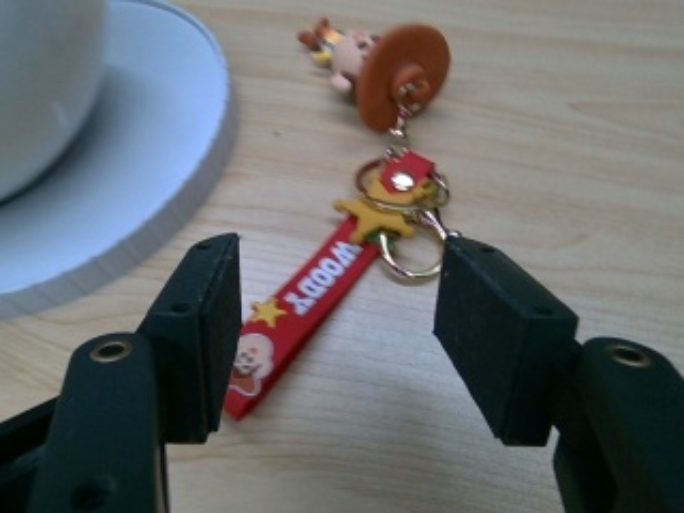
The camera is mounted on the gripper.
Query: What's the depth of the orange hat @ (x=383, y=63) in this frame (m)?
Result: 0.160
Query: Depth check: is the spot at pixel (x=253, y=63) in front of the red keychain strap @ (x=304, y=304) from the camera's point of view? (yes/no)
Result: no
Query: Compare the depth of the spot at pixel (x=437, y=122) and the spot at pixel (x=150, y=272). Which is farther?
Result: spot at pixel (x=437, y=122)
